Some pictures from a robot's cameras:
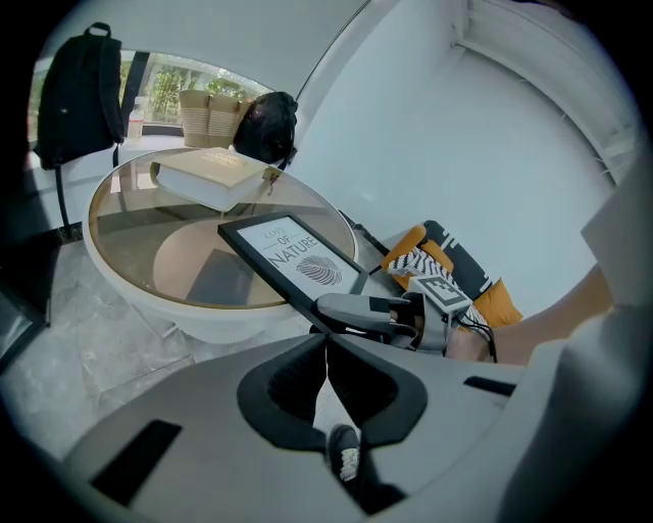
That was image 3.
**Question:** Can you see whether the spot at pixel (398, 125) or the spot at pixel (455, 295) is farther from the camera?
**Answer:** spot at pixel (398, 125)

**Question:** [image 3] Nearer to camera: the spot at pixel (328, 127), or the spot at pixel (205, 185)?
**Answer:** spot at pixel (205, 185)

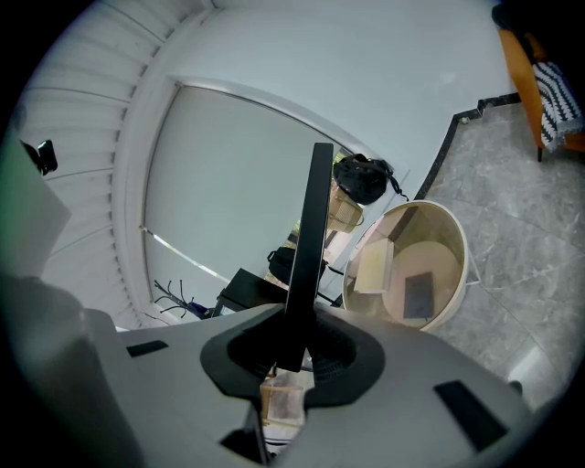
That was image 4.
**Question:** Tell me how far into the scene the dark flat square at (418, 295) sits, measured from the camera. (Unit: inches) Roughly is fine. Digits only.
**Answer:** 20

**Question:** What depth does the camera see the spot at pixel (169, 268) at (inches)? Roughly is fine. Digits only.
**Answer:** 59

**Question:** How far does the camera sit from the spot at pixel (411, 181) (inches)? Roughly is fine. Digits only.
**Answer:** 34

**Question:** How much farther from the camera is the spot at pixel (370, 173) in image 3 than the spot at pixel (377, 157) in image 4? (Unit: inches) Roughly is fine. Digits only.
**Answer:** 28

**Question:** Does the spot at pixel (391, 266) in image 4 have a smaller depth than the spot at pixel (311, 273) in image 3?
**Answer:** no

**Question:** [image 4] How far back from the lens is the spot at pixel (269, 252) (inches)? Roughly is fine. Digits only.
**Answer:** 54

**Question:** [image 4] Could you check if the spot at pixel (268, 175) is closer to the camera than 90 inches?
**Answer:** yes

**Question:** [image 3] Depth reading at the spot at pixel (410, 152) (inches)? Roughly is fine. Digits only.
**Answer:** 51

